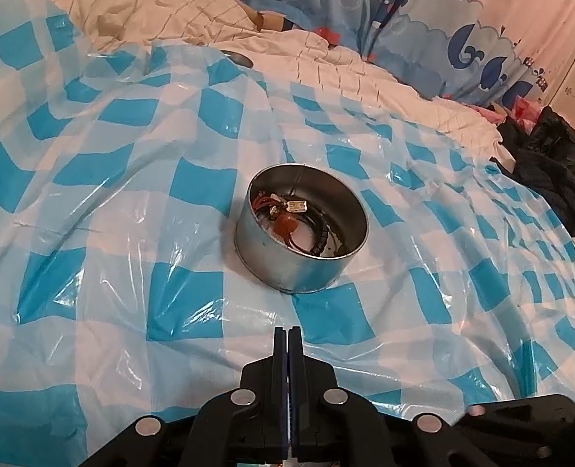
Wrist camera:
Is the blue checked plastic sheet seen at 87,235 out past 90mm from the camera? yes
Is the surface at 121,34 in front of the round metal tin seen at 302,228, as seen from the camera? no
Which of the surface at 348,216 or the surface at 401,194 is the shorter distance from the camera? the surface at 348,216
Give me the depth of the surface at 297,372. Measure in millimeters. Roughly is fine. 90mm
